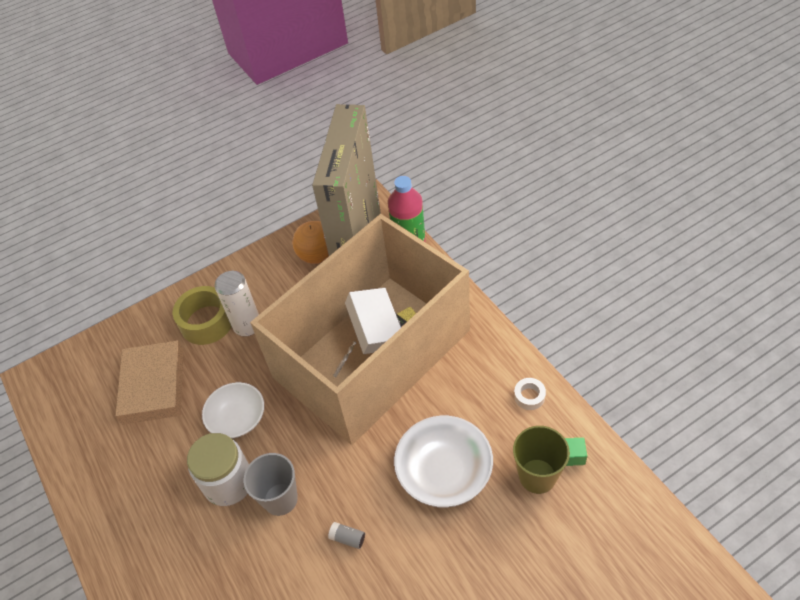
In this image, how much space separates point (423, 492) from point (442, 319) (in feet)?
0.916

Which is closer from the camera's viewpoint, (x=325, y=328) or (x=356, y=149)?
(x=356, y=149)

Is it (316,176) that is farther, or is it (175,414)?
(175,414)

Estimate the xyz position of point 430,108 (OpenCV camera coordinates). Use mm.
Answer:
(123, -772, 3170)

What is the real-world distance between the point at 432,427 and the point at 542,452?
0.179 meters

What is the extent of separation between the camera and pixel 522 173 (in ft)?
9.545

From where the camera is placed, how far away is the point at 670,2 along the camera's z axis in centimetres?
346.2

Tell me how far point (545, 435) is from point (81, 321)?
1.965 meters

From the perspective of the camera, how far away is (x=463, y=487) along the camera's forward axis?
1228 mm

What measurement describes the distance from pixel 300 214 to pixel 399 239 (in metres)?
1.575

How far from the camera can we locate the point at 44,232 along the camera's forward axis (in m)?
2.930

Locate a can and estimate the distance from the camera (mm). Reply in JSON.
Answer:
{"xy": [237, 301], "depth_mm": 1355}

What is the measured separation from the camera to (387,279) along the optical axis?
1.487 meters

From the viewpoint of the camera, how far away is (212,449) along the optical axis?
3.915 feet

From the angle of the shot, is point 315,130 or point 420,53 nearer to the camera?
point 315,130

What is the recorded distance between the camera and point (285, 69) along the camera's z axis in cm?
337.7

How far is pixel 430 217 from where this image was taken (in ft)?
9.237

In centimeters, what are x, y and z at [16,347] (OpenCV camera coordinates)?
(-127.8, 15.8, 261.9)
